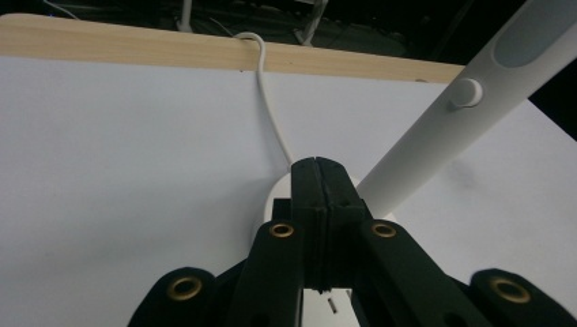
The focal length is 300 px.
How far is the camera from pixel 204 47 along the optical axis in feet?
1.090

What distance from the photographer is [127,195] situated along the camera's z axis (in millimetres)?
181

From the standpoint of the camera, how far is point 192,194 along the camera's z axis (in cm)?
19.6

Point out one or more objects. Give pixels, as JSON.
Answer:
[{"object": "white cord", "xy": [267, 104]}]

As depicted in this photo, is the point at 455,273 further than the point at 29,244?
Yes

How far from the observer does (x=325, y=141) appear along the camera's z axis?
0.280m

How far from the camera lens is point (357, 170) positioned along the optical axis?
27.2cm

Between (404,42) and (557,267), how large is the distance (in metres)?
2.624

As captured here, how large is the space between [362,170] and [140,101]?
0.647 feet

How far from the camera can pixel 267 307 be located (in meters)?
0.049

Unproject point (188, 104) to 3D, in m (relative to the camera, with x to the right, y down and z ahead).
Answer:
(-0.083, -0.049, 0.245)

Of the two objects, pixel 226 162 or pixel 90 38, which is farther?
pixel 90 38

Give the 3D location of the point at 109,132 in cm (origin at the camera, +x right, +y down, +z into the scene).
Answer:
(-12.4, -2.1, 20.3)

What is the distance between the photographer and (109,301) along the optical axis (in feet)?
0.477

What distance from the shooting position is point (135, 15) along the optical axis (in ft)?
4.299

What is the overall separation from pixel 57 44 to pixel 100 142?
0.437 ft

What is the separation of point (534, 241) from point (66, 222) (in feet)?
1.331

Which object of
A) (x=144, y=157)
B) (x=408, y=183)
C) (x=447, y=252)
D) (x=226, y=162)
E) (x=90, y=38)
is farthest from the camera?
(x=90, y=38)
